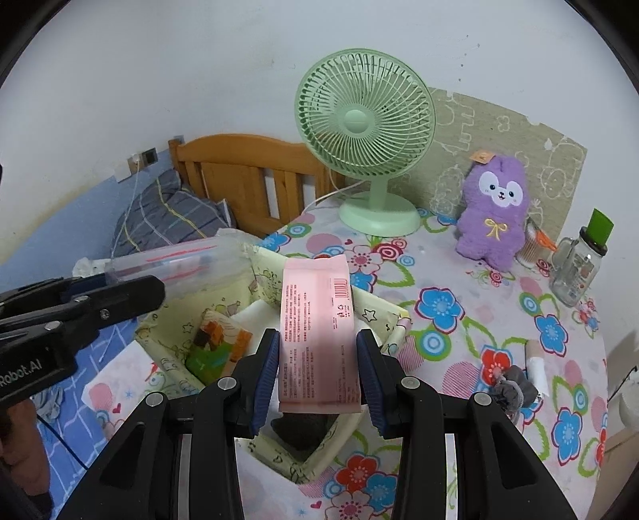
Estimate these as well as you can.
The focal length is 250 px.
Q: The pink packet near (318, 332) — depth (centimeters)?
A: 12.3 centimeters
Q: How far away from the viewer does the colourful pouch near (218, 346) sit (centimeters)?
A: 21.9 centimeters
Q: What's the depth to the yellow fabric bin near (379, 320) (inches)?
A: 8.0 inches
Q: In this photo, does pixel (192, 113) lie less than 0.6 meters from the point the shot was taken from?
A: No
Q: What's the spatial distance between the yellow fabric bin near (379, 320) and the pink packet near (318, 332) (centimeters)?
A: 9.7 centimeters
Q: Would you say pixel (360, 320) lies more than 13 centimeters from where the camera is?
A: Yes
